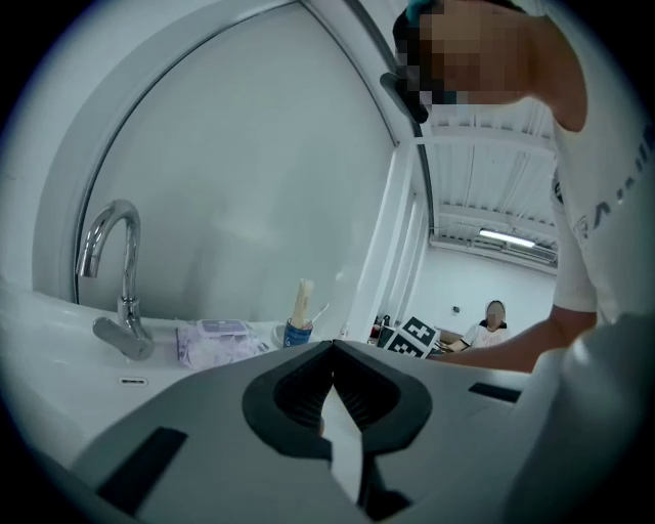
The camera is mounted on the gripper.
The spot at (213, 311) — depth? (Unit: centimetres)
=> approx. 47 cm
The spot at (271, 182) — depth? (Unit: centimetres)
=> approx. 54 cm
The spot at (462, 279) — depth? (Unit: centimetres)
=> approx. 310 cm
The spot at (243, 270) — depth? (Unit: centimetres)
=> approx. 53 cm
The spot at (425, 162) — depth? (Unit: centimetres)
=> approx. 160 cm
The spot at (396, 211) — depth? (Unit: centimetres)
=> approx. 123 cm
Could you tell me how far apart the spot at (396, 211) and the spot at (425, 162) really are? (Unit: centimetres)
=> approx. 115 cm
